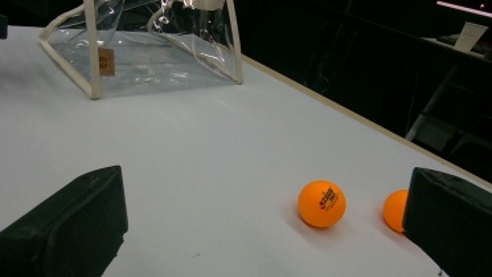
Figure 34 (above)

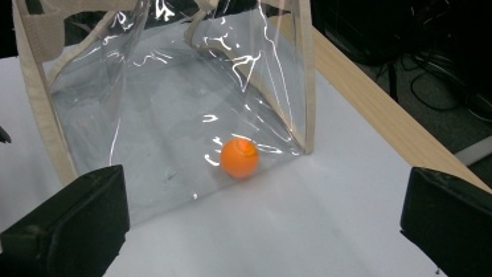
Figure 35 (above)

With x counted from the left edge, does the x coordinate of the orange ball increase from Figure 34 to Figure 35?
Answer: No
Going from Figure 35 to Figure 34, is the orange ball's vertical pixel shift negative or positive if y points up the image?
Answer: Negative
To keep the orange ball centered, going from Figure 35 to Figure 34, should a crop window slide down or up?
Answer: Down
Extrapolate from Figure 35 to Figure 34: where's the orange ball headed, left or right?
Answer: Right
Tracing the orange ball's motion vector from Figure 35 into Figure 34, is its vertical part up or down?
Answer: Down
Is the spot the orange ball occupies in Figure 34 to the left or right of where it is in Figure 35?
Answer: Right
